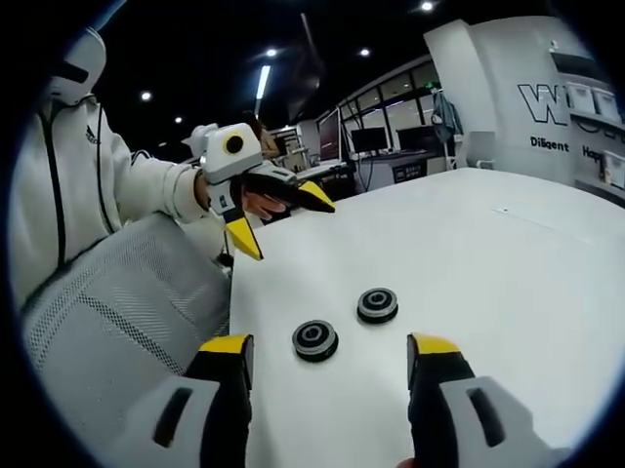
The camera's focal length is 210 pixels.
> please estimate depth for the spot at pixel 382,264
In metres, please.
0.297 m.
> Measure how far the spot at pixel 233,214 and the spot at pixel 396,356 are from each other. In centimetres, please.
23.9 cm.
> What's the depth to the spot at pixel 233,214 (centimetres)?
24.2 cm.
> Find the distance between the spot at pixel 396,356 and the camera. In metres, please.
0.154 m.
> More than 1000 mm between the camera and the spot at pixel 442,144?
Yes.
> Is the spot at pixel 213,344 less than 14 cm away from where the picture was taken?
Yes.
